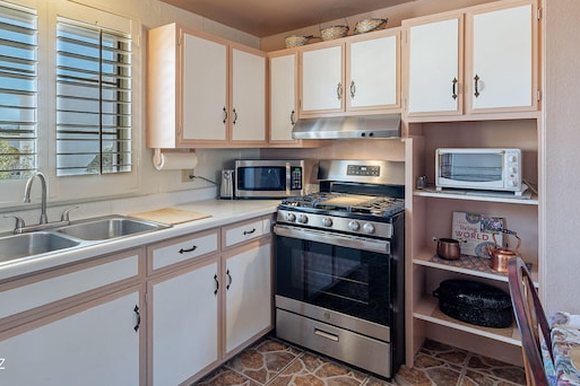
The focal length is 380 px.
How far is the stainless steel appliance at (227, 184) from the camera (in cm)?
293.2
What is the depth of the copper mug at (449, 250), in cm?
231.6
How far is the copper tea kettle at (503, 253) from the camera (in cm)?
211.9
